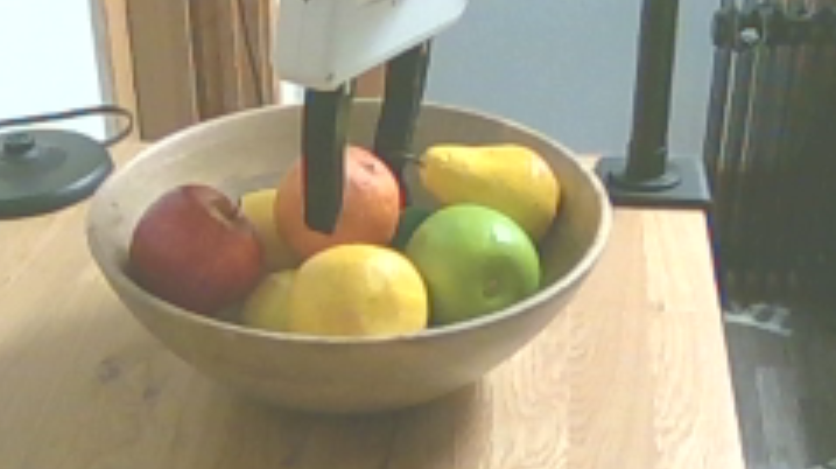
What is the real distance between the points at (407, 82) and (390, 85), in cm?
1.2
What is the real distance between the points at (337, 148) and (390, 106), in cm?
9.7
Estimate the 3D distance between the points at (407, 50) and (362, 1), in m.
0.112
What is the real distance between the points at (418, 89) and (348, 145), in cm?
9.6
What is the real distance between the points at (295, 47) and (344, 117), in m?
0.066
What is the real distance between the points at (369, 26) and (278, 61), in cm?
5.8
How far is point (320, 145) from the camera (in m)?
0.775
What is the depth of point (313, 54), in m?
0.706
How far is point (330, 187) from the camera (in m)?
0.787
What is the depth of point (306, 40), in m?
0.706
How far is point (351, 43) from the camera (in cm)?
72.5
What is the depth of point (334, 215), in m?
0.796
